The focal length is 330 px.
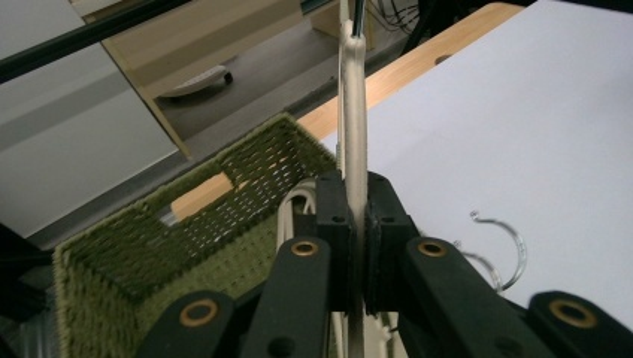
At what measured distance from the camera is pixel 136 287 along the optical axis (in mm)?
363

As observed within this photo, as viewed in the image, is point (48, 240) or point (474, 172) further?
point (48, 240)

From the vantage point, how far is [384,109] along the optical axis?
20.30 inches

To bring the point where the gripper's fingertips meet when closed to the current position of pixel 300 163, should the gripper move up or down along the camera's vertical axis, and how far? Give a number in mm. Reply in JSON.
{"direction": "up", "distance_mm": 27}

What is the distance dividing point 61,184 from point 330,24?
5.223 ft

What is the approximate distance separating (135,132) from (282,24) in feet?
2.58

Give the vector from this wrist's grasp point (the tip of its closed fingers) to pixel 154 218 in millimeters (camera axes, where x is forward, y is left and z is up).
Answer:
(217, 176, -33)

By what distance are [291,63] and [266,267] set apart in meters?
1.72

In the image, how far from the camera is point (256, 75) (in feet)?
6.18

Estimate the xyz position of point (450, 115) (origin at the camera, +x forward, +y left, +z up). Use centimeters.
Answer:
(47.7, -19.6, 9.4)

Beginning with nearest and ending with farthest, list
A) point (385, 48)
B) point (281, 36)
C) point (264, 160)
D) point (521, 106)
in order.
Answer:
point (264, 160), point (521, 106), point (385, 48), point (281, 36)

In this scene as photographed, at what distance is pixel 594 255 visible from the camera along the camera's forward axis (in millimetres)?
309

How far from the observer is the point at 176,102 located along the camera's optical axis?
1.87m

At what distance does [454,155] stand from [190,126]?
1536mm

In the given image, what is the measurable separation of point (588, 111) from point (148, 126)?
54.64 inches

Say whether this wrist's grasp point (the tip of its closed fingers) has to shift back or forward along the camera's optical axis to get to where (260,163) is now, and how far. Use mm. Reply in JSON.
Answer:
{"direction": "forward", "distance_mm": 258}

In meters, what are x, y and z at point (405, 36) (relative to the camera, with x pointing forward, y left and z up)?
(1.820, -0.498, 0.805)

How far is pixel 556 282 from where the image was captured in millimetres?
301

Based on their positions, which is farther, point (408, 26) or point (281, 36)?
point (281, 36)

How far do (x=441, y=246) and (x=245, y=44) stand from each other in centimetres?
150.7

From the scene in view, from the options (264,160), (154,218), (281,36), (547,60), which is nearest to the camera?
(154,218)

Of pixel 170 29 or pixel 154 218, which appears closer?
pixel 154 218

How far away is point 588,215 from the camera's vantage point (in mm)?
336

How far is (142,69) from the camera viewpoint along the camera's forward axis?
1235 millimetres

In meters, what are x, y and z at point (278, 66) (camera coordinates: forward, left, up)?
(1.901, 0.226, 0.663)

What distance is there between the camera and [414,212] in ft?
1.25

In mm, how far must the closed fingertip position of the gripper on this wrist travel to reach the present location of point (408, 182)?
317
